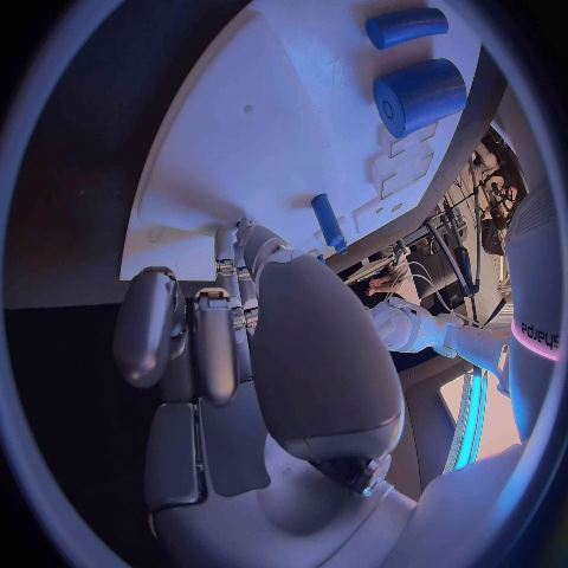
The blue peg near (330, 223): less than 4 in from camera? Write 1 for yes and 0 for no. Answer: 0
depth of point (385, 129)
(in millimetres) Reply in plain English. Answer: Point (385, 129) has a depth from the camera of 91 mm.
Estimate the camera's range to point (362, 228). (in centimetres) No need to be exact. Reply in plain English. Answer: Along the camera's viewing axis, point (362, 228) is 28 cm out.
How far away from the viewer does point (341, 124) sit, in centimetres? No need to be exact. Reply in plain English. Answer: The depth of point (341, 124) is 8 cm.
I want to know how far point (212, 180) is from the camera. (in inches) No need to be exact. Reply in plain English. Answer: From where the picture was taken, point (212, 180) is about 4 in away.
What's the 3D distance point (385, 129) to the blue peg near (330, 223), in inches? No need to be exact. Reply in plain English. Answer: The 3D distance between point (385, 129) and the blue peg near (330, 223) comes to 3 in.
